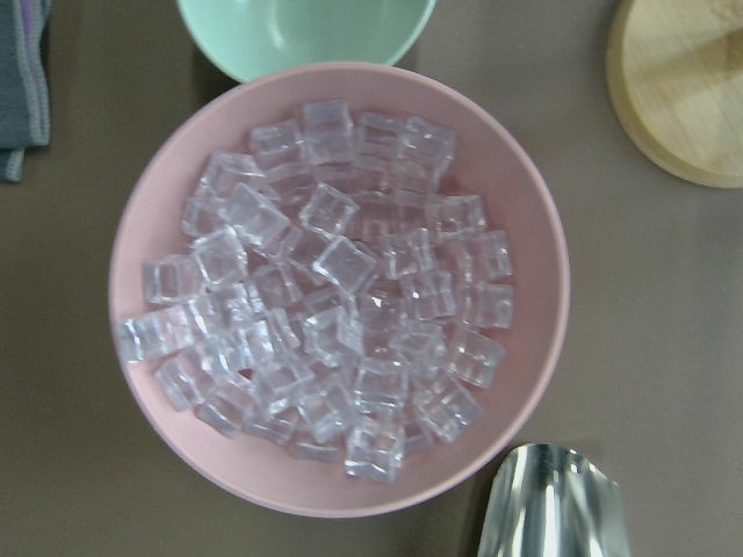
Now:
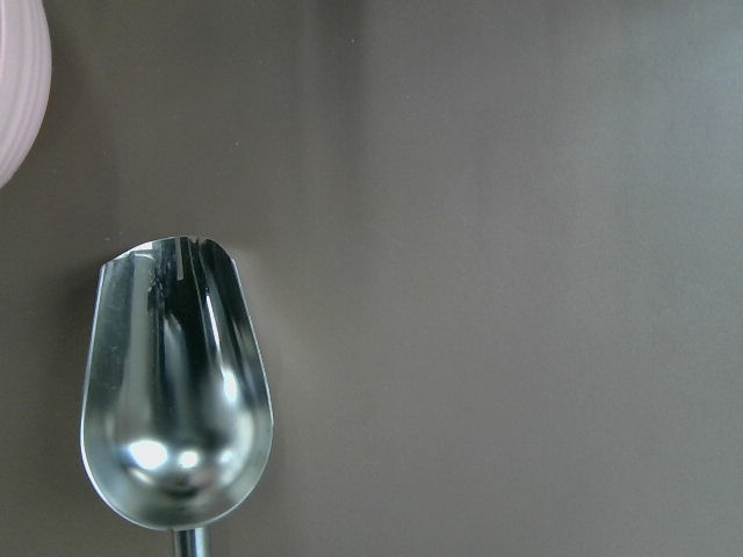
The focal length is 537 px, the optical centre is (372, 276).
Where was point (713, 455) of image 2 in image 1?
out of view
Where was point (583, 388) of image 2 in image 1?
out of view
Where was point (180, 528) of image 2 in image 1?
out of view
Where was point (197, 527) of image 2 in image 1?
out of view
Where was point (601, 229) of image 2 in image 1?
out of view
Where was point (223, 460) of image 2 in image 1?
out of view
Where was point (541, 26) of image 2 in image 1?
out of view
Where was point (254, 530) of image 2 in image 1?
out of view
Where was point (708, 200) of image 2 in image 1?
out of view
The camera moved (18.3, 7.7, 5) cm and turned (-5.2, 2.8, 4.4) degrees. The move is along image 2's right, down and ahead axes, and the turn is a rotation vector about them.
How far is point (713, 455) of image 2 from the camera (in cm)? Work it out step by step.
Match in image 1: out of view, so can't triangulate
Depth by eye ≈ 32.1 cm
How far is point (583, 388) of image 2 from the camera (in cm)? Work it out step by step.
Match in image 1: out of view, so can't triangulate
Depth by eye ≈ 31.4 cm
